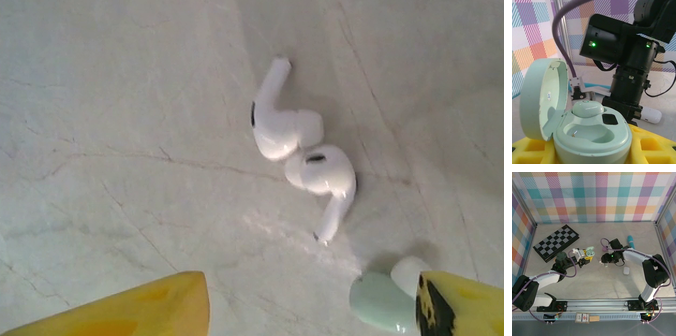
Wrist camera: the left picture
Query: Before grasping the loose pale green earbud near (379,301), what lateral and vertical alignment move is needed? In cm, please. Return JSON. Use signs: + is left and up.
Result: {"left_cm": -2.2, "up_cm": -3.3}
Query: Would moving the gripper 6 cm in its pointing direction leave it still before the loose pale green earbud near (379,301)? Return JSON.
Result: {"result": false}
